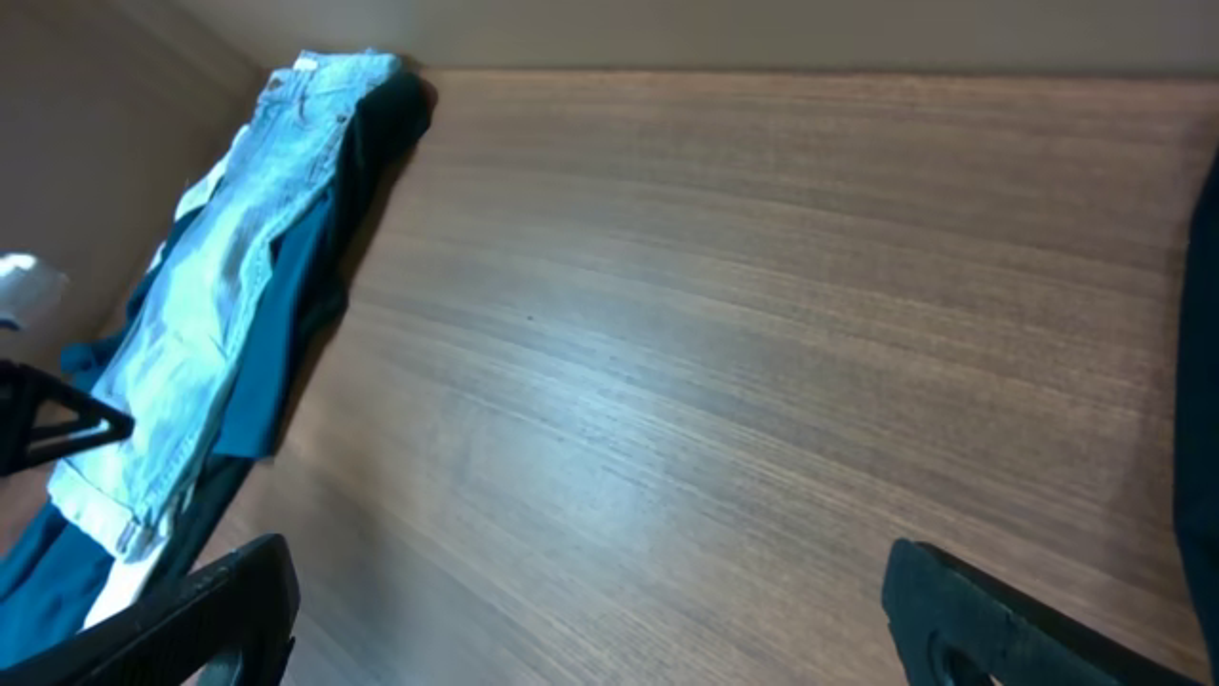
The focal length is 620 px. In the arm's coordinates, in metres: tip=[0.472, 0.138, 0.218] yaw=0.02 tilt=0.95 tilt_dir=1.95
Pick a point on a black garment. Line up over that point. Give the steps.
Black garment: at (1195, 498)
Where the gripper would land: (823, 608)
Gap right in the image ≈ 0.137 m
Gap up in the image ≈ 0.034 m
Image right, in the arm's axes = (cos(yaw), sin(yaw)) = (cos(0.02), sin(0.02)) = (1.000, 0.020)
Image up, in the arm's axes = (-sin(yaw), cos(yaw)) = (-0.020, 1.000)
Move = gap right × image right + gap up × image up = 0.137 × (1.000, 0.020) + 0.034 × (-0.020, 1.000) = (0.136, 0.037) m
Goal = tip + move = (0.472, 0.138) + (0.136, 0.037) = (0.608, 0.175) m
Distance to move = √(0.136² + 0.037²) = 0.141 m
Already lined up (within 0.02 m)? 0.141 ≥ 0.02, so no
